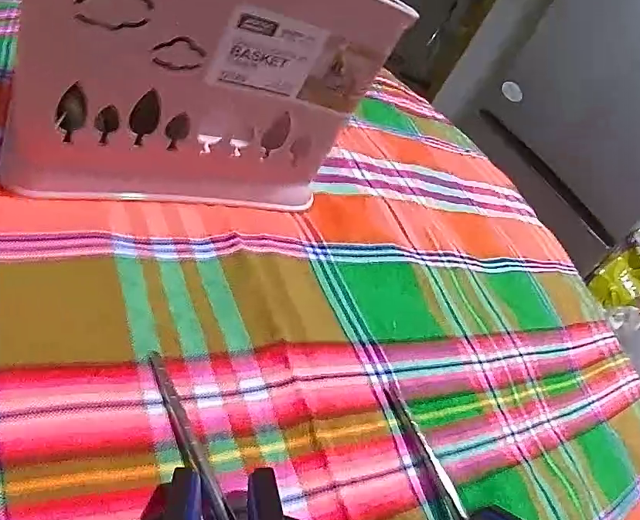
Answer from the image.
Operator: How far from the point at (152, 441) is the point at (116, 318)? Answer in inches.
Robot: About 1.7 in
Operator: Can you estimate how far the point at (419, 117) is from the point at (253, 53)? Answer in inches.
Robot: About 11.3 in
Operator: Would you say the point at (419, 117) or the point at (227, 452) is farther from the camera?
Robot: The point at (419, 117)
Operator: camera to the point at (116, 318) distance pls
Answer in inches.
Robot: About 5.5 in
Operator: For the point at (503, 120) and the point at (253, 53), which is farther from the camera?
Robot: The point at (503, 120)
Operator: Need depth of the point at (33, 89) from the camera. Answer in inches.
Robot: About 5.4 in
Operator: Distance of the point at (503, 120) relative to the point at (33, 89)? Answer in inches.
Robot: About 47.7 in
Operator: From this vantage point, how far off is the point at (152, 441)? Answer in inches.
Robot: About 4.6 in
